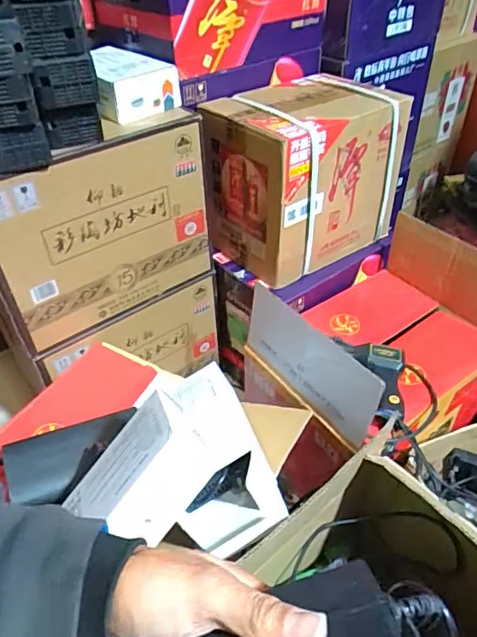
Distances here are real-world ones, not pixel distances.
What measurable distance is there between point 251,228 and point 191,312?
23.3 cm

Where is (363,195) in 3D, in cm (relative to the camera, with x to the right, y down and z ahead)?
(23.7, -23.3, 89.4)

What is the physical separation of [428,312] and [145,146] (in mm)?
597

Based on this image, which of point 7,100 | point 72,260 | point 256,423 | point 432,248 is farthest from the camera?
point 432,248

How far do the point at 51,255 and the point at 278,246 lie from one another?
1.239 feet

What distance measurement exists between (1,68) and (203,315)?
1.961ft

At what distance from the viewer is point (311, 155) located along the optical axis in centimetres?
74.4

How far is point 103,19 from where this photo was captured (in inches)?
33.79

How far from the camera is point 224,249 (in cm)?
97.2

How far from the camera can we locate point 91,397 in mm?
792

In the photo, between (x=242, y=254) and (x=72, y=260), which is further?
(x=242, y=254)

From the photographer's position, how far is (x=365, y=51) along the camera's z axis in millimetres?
950

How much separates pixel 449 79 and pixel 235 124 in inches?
32.04

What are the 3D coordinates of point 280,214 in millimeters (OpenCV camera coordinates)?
(71, -175, 793)

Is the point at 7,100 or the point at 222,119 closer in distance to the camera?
the point at 7,100

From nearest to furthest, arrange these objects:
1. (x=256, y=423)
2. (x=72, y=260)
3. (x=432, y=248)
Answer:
(x=256, y=423) → (x=72, y=260) → (x=432, y=248)

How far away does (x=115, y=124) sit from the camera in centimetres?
75.8

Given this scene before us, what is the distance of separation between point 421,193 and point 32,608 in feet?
5.01

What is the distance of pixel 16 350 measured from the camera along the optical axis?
3.968 feet

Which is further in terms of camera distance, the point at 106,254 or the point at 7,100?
the point at 106,254

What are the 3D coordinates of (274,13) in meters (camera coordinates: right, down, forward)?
(0.064, -0.539, 0.827)

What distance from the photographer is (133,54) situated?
0.82 m

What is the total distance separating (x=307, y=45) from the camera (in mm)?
914
